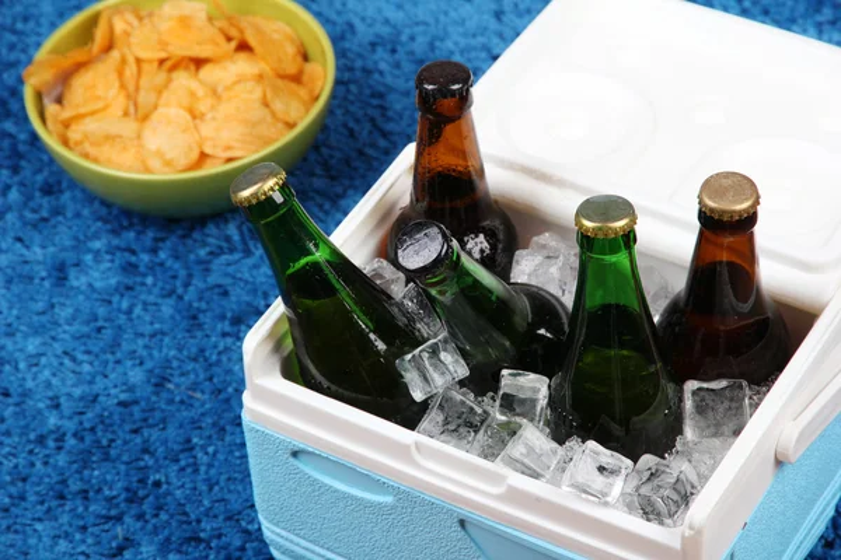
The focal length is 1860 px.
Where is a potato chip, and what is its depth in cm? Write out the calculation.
Location: (238, 129)
Endpoints: (199, 133), (288, 126)
Apparent size = sqrt((288 - 199)**2 + (133 - 126)**2) = 89 px
Physical size ~ 6.4 cm
Depth = focal length * physical size / apparent size = 1860 * 6.4 / 89 = 133.8 cm
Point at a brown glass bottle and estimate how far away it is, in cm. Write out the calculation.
Location: (454, 172)
Endpoints: (429, 63), (494, 273)
Apparent size = sqrt((494 - 429)**2 + (273 - 63)**2) = 220 px
Physical size ~ 12.2 cm
Depth = focal length * physical size / apparent size = 1860 * 12.2 / 220 = 103.1 cm
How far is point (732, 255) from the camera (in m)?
0.939
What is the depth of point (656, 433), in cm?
98.2
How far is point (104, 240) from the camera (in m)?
1.415
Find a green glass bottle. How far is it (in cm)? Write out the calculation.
Location: (330, 304)
Endpoints: (248, 170), (408, 427)
Apparent size = sqrt((408 - 248)**2 + (427 - 170)**2) = 303 px
Physical size ~ 16.2 cm
Depth = focal length * physical size / apparent size = 1860 * 16.2 / 303 = 99.4 cm
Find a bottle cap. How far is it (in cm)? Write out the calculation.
Location: (604, 216)
Endpoints: (575, 217), (635, 214)
Apparent size = sqrt((635 - 575)**2 + (217 - 214)**2) = 60 px
Physical size ~ 2.9 cm
Depth = focal length * physical size / apparent size = 1860 * 2.9 / 60 = 89.9 cm
